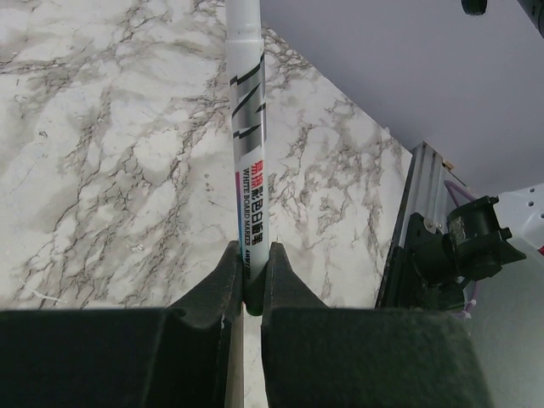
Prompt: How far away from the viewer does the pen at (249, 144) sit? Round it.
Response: 4 in

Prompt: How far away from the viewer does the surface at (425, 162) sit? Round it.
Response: 27 in

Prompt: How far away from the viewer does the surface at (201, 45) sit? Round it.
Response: 20 in

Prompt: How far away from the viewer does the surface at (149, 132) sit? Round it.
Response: 15 in

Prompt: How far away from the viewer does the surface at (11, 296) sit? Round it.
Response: 10 in

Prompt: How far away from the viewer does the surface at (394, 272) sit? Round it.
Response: 19 in

